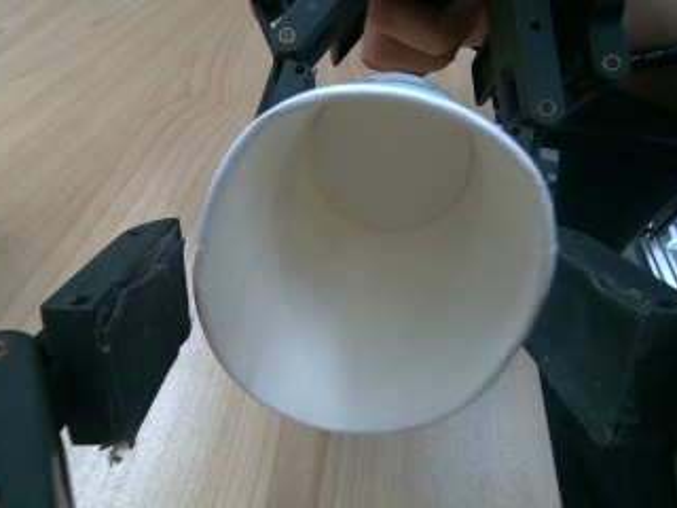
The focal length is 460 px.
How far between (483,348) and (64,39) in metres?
0.388

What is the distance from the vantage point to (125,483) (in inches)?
5.99

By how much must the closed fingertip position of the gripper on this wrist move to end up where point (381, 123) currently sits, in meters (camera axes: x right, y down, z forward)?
(0.005, -0.035, 0.005)

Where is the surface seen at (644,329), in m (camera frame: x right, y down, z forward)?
(0.046, 0.011, 0.070)

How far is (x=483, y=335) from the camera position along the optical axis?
0.294 ft

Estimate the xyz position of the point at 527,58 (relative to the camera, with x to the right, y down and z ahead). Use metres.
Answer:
(0.053, -0.055, 0.130)

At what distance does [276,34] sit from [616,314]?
0.364 feet

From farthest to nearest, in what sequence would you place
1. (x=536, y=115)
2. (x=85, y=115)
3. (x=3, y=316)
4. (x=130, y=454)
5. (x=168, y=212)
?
1. (x=85, y=115)
2. (x=168, y=212)
3. (x=3, y=316)
4. (x=130, y=454)
5. (x=536, y=115)

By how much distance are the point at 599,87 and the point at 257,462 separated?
0.540 ft

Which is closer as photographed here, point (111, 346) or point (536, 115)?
point (111, 346)

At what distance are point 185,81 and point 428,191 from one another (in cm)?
26.3

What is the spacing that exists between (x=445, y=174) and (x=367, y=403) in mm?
63

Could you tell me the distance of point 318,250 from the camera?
11.9cm

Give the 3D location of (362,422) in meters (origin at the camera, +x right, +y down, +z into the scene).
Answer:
(0.005, 0.037, 0.102)

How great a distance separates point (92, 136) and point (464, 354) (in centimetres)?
26.4

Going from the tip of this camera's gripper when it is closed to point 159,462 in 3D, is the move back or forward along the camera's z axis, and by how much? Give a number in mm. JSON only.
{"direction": "forward", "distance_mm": 47}

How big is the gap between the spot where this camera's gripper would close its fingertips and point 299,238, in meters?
0.017

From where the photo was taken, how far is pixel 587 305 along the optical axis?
0.082 metres

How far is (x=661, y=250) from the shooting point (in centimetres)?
132.1

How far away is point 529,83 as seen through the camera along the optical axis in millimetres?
129

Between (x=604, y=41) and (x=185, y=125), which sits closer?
(x=604, y=41)

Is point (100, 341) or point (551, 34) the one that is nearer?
point (100, 341)

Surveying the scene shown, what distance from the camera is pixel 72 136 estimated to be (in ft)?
0.872

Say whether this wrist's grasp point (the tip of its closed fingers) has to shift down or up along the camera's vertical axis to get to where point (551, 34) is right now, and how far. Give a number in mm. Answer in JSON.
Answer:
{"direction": "up", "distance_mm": 64}

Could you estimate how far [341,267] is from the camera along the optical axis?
0.118 metres

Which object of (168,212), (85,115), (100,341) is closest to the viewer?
(100,341)

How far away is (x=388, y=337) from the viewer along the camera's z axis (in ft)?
0.332
